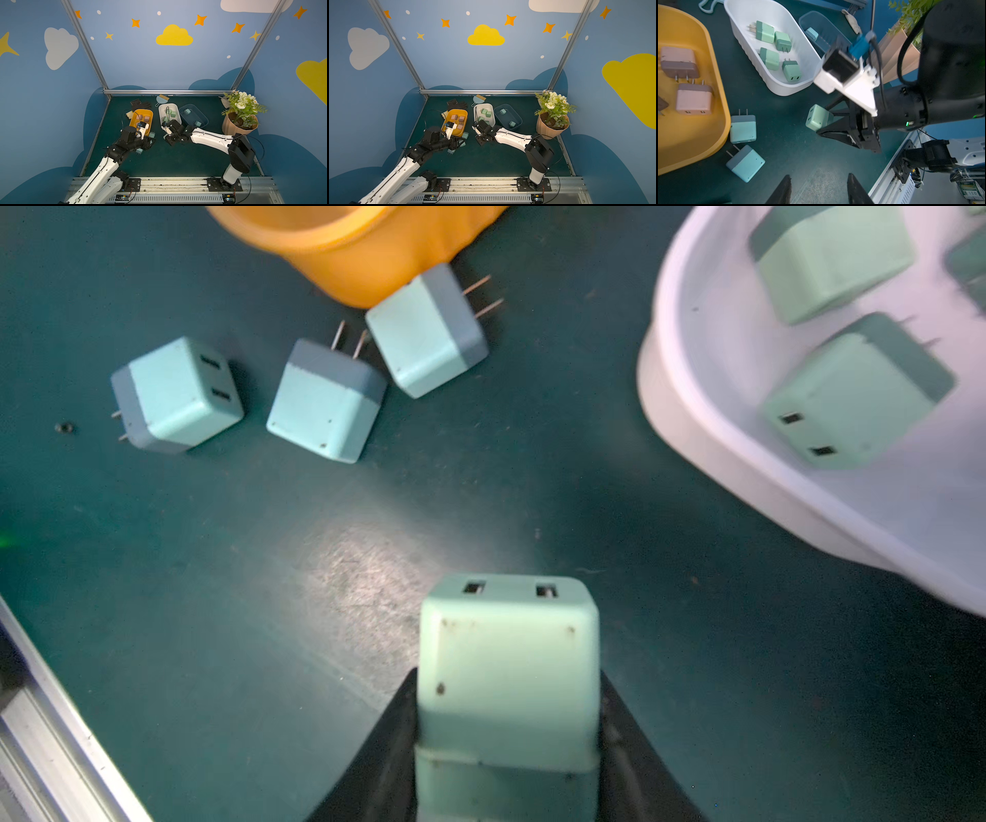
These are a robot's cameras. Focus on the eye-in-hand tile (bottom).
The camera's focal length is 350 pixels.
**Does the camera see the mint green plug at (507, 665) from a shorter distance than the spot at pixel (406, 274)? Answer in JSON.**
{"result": true}

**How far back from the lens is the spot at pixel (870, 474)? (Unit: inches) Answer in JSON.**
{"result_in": 6.2}

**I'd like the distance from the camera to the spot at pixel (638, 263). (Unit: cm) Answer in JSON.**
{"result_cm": 17.7}

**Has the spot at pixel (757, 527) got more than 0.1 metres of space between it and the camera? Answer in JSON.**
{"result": true}

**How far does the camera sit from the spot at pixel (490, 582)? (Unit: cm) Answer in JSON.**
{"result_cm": 8.5}

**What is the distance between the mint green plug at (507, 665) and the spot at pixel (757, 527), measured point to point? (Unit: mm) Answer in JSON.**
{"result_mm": 156}

